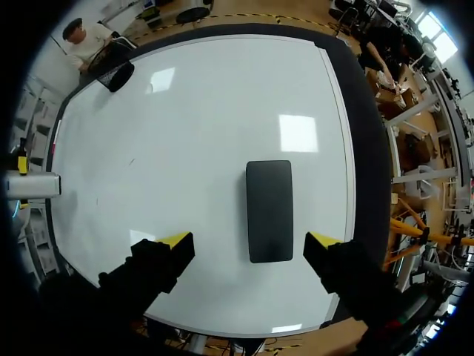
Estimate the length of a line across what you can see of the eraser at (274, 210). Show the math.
True size ≈ 4.6 cm
Edge pixels: (247, 212), (292, 210)
Apparent size = sqrt((292 - 247)^2 + (212 - 210)^2) = 45 px
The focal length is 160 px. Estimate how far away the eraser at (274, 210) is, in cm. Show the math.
Distance = focal length * true size / apparent size = 160 * 4.6 / 45 = 16.4 cm
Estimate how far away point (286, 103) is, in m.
0.204
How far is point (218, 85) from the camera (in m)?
0.209
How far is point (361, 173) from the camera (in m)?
0.194
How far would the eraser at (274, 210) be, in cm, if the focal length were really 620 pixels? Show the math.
Distance = focal length * true size / apparent size = 620 * 4.6 / 45 = 63.4 cm
